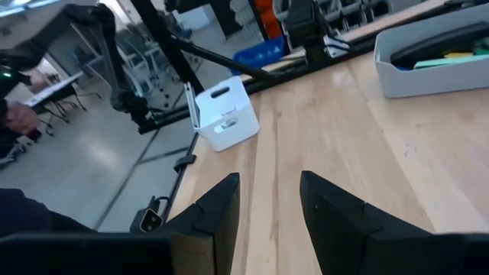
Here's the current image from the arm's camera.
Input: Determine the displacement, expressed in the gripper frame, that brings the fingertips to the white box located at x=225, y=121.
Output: 5.6 cm left, then 9.7 cm down, then 41.7 cm forward
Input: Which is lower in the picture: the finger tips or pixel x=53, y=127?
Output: the finger tips
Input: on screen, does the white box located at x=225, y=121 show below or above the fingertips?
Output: above
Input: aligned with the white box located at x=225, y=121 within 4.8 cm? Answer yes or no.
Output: no
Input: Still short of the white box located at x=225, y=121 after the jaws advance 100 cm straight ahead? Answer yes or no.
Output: no
